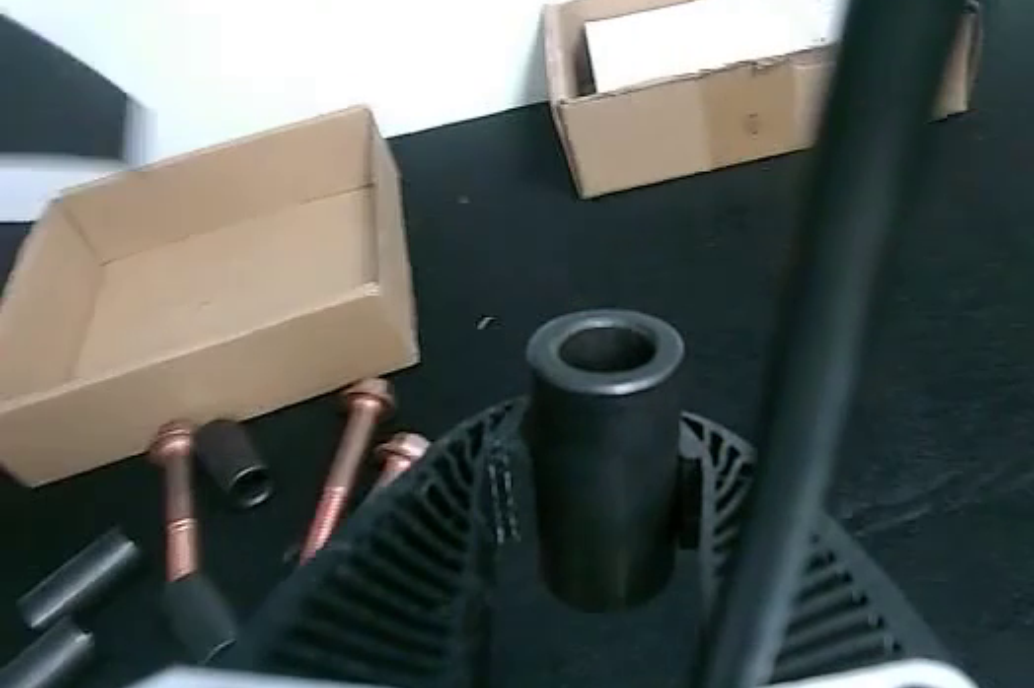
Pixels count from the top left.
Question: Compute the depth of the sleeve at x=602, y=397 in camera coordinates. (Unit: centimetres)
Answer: ~10.1 cm

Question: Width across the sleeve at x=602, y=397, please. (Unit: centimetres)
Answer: ~1.8 cm

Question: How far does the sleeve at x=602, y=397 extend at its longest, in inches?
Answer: ~1.6 in

